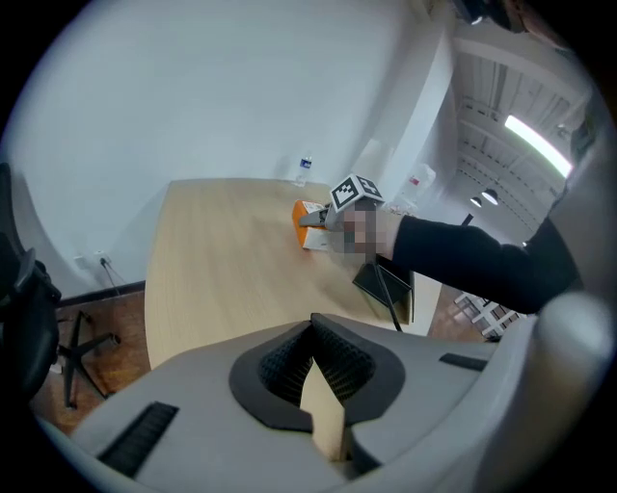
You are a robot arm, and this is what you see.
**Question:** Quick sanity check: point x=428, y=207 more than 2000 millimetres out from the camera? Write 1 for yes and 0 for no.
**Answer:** 1

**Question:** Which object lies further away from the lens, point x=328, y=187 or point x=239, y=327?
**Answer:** Point x=328, y=187

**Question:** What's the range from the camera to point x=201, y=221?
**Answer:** ~365 millimetres

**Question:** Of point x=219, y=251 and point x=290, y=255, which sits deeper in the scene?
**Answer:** Point x=290, y=255

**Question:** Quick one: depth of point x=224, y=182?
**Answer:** ~599 millimetres

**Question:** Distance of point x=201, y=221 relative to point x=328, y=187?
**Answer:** ~907 millimetres

